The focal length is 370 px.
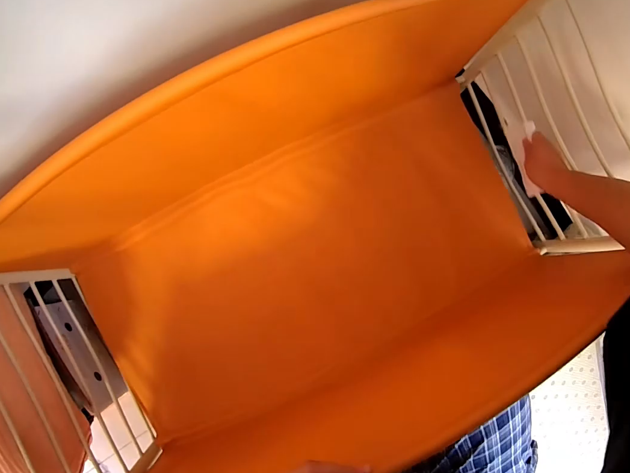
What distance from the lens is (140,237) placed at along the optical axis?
21.72 inches

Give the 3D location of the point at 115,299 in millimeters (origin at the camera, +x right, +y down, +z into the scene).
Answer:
(-345, 106, 560)

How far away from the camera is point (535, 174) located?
0.441 meters

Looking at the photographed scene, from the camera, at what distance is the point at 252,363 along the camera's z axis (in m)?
0.533

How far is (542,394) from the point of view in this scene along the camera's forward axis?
19.91 inches

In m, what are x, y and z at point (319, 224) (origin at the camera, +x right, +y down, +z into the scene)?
(0.006, -0.018, 0.545)

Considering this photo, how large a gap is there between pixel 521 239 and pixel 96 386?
82.1 centimetres

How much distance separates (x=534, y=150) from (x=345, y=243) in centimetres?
31.4

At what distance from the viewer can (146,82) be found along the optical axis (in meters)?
0.363

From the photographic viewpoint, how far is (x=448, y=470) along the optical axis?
1.089 ft

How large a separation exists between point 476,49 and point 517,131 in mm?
143

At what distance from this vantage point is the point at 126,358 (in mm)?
550

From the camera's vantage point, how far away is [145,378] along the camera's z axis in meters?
0.541

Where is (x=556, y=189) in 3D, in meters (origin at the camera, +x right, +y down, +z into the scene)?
(0.309, -0.060, 0.399)

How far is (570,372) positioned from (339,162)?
55.5cm

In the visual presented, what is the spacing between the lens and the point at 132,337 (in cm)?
55.3
